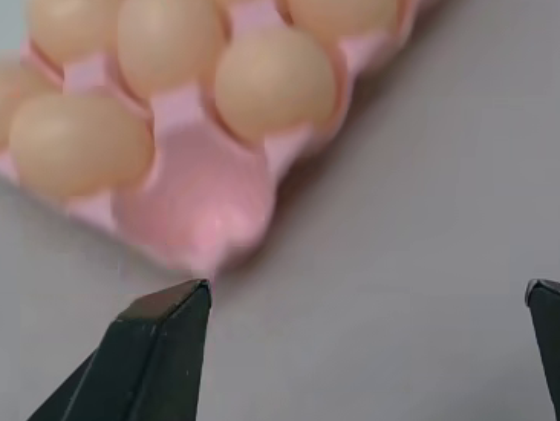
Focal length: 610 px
| the spot at pixel (273, 178) z distance from camera | 18.3 centimeters |
| camera range to the spot at pixel (173, 43) | 20.5 centimeters |
| sensor-to-spot at pixel (188, 91) distance | 20.0 centimeters |
| the spot at pixel (150, 141)/the spot at pixel (169, 369) farther from lens | the spot at pixel (150, 141) |
| the spot at pixel (315, 31) distance from viewpoint | 20.9 centimeters |
